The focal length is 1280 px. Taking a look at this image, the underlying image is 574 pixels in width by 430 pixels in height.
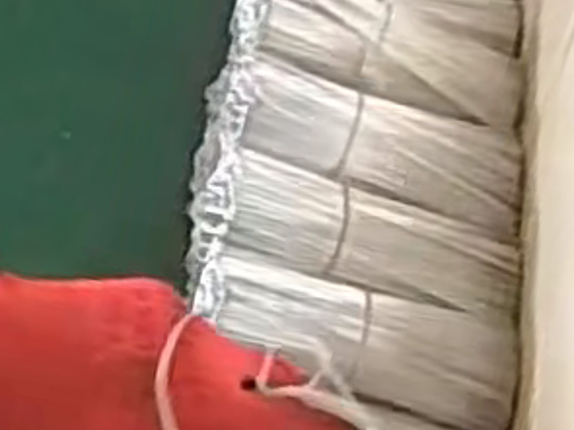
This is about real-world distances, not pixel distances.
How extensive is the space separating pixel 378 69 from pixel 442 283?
9.68 inches

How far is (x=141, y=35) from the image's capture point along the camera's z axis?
6.411 feet

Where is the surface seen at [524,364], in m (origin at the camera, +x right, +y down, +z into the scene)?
(0.224, 0.143, 1.241)

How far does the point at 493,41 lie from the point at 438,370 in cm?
42.7

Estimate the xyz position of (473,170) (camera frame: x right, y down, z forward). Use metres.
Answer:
(0.190, -0.045, 1.346)

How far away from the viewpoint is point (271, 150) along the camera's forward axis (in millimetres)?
1299

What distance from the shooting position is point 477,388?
1.233 meters

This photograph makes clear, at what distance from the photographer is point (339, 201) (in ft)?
4.239

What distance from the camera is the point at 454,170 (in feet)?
4.395

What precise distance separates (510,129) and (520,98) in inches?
1.54

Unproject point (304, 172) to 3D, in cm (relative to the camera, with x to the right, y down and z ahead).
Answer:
(1.7, -4.2, 130.0)

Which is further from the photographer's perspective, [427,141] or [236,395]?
[427,141]

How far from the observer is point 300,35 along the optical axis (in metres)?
1.353

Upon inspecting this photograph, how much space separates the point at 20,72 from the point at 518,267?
0.967m

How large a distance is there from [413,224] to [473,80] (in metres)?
0.195

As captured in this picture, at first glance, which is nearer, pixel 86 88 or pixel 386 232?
pixel 386 232

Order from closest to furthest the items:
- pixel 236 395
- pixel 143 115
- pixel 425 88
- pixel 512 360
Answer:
pixel 236 395 < pixel 512 360 < pixel 425 88 < pixel 143 115

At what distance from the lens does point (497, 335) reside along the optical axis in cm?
125.5

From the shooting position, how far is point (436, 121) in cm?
136.2

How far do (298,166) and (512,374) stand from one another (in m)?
0.291

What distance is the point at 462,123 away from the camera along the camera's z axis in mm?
1368

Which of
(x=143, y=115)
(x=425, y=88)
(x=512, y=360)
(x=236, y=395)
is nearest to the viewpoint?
(x=236, y=395)
